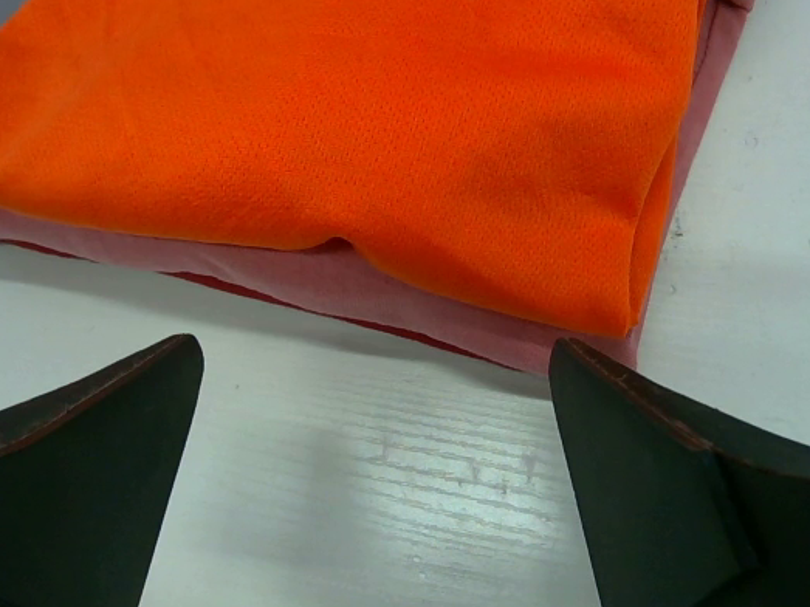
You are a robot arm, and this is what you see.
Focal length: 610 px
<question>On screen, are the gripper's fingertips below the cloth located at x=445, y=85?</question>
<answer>Yep</answer>
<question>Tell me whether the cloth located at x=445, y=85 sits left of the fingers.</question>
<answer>Nope</answer>
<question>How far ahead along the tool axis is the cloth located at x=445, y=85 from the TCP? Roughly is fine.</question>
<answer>0.05 meters</answer>
